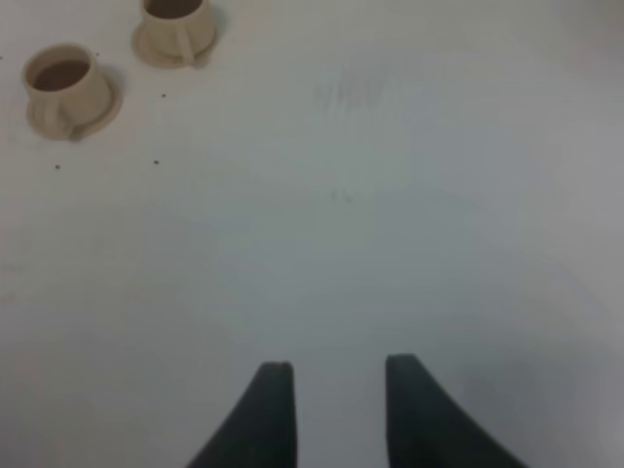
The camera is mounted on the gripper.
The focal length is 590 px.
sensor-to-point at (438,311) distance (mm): 381
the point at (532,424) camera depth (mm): 343
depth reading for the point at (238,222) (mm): 421
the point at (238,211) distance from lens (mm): 427
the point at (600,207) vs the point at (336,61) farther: point at (336,61)
